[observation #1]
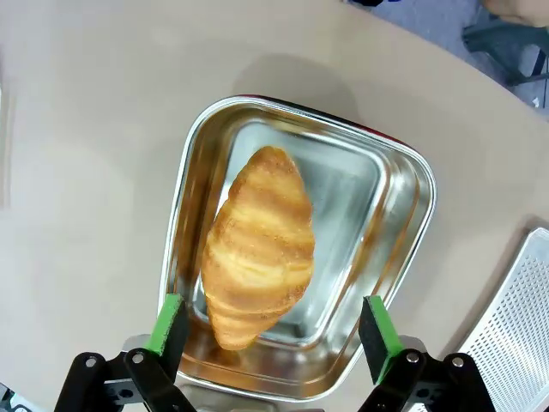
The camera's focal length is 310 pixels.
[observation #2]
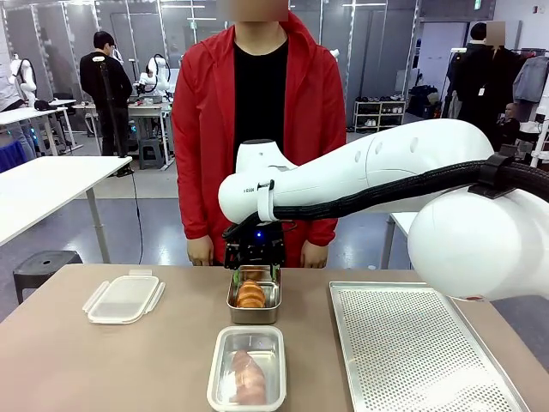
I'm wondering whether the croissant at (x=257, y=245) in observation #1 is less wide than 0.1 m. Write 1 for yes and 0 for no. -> 1
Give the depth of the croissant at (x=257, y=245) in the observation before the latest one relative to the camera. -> 0.167 m
